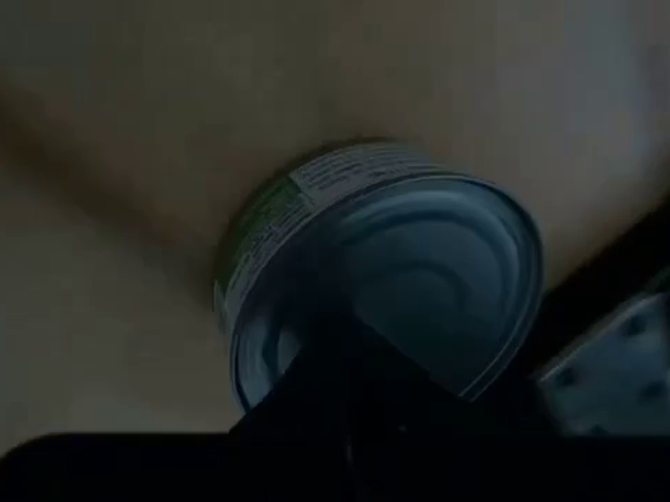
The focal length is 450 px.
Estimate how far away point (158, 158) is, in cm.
10.4
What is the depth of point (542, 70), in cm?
12.3
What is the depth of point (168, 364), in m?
0.13
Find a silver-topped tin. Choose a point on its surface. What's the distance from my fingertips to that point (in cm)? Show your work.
Where the fingertips would meet: pixel (342, 331), depth: about 10.9 cm
Silver-topped tin: pixel (392, 279), depth: about 11.3 cm
Forward = object depth - fingertip depth = 11.3 - 10.9 = 0.4 cm
Right of the fingertips: about 1.3 cm
Down from the fingertips: about -1.2 cm
Total distance = sqrt(forward^2 + right^2 + down^2) = sqrt(0.4^2 + 1.3^2 + (-1.2)^2) = 1.8 cm
